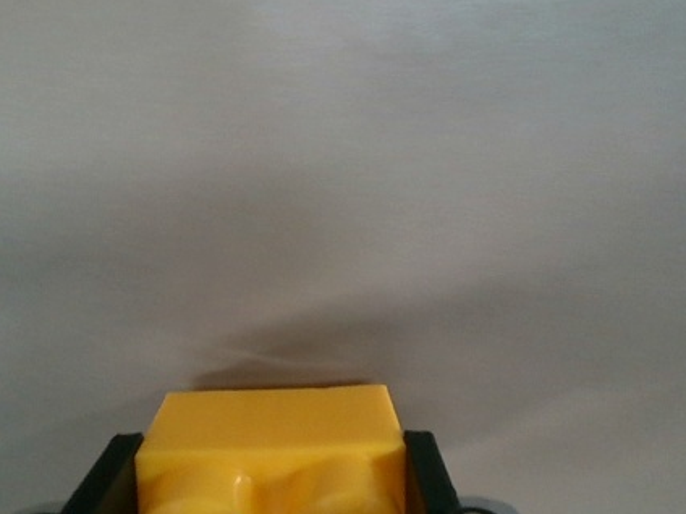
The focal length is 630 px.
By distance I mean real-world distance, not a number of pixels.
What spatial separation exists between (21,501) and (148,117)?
0.119 meters

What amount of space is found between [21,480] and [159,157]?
0.340 ft

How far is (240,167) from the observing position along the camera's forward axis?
17.0 centimetres

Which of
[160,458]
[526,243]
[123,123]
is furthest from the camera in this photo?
[526,243]

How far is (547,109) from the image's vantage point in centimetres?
17.8

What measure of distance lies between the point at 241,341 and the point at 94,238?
5.0 centimetres

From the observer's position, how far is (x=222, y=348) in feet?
0.592

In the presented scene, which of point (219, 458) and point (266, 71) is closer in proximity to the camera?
point (219, 458)

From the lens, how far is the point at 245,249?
175mm

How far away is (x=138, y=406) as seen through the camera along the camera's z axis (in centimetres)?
18.1

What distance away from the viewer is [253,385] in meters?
0.184

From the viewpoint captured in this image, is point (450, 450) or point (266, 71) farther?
point (450, 450)

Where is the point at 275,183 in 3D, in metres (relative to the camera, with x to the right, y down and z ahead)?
(-0.019, -0.021, 0.172)

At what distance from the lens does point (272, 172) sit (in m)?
0.172

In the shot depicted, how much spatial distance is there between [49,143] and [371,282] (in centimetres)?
9.6

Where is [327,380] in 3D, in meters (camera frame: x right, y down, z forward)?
(-0.005, 0.036, 0.187)

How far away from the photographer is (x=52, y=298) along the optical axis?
171 millimetres

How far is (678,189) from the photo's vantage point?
0.188 m

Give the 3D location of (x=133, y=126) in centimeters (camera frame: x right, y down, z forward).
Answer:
(-5.6, -3.5, 16.4)

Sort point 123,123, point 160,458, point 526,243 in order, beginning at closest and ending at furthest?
point 160,458, point 123,123, point 526,243

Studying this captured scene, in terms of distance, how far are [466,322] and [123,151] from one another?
109mm

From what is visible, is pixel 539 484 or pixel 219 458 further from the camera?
pixel 539 484

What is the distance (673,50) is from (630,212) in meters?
0.047
